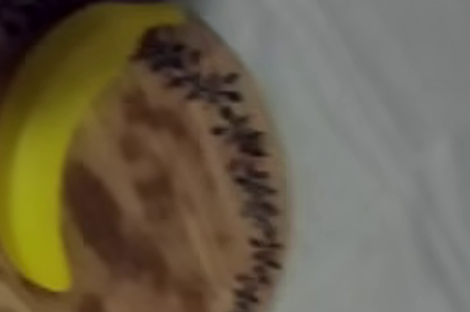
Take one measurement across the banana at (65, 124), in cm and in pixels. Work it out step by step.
Physical size ≈ 12.0 cm
Opposite edges: (8, 258), (119, 2)
Size in pixels = √((119 − 8)² + (258 − 2)²) = 279 px
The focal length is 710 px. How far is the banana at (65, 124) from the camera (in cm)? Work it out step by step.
Depth = focal length × physical size / size in pixels = 710 × 12.0 / 279 = 30.5 cm
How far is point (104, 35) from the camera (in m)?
0.273
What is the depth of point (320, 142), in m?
0.376
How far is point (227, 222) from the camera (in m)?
0.367
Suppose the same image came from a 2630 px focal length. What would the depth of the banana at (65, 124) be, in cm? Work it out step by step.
Depth = focal length × physical size / size in pixels = 2630 × 12.0 / 279 = 113.1 cm
